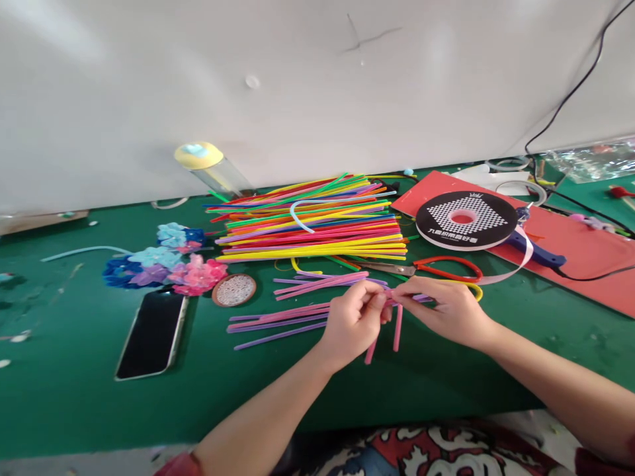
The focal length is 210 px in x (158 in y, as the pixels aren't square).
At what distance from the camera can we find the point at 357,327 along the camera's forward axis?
0.200 meters

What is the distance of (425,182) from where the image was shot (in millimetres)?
391

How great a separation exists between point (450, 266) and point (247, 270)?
13.71 inches

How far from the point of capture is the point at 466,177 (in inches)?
14.80

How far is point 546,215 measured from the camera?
289mm

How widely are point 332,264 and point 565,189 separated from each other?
19.06 inches

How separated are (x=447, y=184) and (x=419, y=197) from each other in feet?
0.236

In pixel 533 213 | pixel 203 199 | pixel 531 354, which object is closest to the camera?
pixel 531 354

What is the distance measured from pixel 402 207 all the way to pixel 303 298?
28.0 centimetres

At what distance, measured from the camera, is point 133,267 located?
0.383 metres

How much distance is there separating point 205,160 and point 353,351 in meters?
0.422

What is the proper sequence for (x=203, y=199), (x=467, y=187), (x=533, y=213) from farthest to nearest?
(x=203, y=199), (x=467, y=187), (x=533, y=213)

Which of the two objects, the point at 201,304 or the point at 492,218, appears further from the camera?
the point at 201,304

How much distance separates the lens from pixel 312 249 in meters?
0.346

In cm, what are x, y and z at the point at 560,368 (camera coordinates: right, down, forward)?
(21.9, 15.8, 14.8)

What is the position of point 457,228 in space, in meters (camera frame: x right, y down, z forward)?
(0.223, -0.020, 0.294)

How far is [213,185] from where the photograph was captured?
0.486 meters

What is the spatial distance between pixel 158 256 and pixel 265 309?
0.216 meters

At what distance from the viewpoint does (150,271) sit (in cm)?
39.7

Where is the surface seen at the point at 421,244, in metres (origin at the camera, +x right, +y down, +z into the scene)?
(0.187, 0.016, 0.342)

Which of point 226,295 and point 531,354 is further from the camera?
point 226,295

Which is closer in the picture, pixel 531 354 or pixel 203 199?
pixel 531 354

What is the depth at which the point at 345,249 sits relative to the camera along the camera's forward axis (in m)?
0.336
